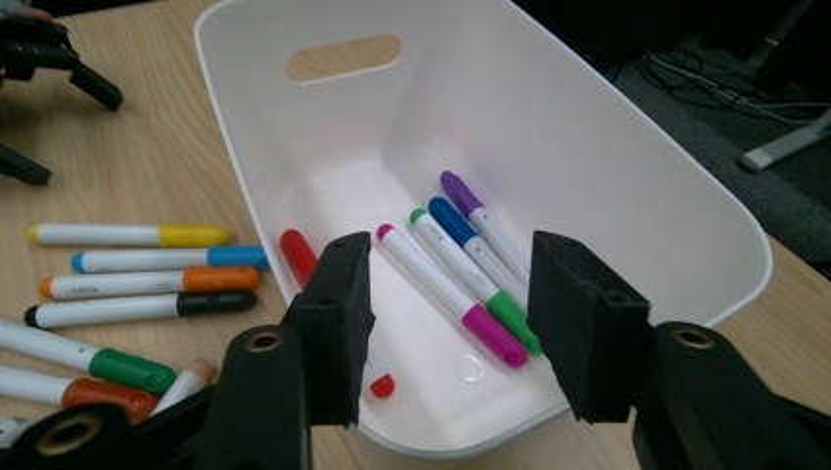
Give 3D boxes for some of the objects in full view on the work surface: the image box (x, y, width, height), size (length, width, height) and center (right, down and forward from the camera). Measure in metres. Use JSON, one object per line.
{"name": "yellow marker", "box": [27, 223, 206, 26], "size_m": [0.134, 0.014, 0.017], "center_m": [-0.197, 0.004, 0.298]}

